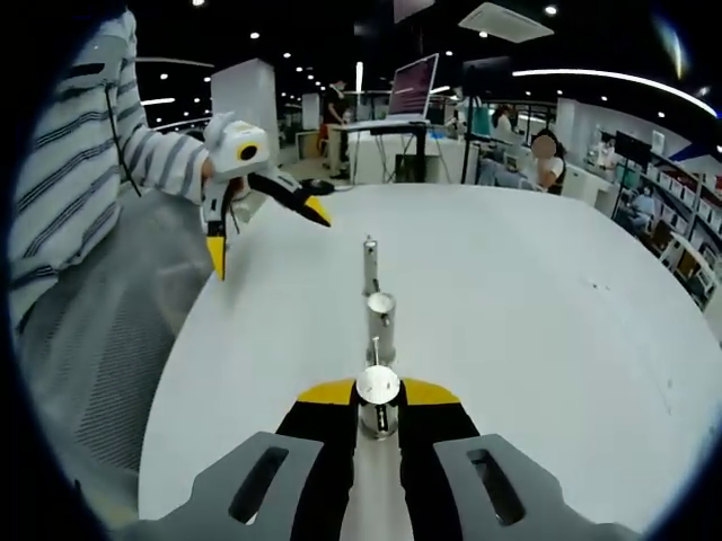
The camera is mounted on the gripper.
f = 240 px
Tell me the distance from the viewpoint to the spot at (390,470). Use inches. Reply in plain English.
From the viewpoint of this photo, the spot at (390,470) is 4.7 in away.

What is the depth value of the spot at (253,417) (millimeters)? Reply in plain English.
The z-distance from the camera to the spot at (253,417) is 145 mm.

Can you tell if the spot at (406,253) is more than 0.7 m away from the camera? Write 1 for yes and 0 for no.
0

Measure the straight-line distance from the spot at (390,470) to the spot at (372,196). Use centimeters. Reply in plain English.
Taking depth into account, the spot at (390,470) and the spot at (372,196) are 51.2 cm apart.

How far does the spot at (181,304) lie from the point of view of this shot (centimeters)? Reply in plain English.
From the lens, the spot at (181,304) is about 63.9 cm away.

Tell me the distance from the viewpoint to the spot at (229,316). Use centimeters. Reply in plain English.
From where the picture was taken, the spot at (229,316) is about 23.2 cm away.

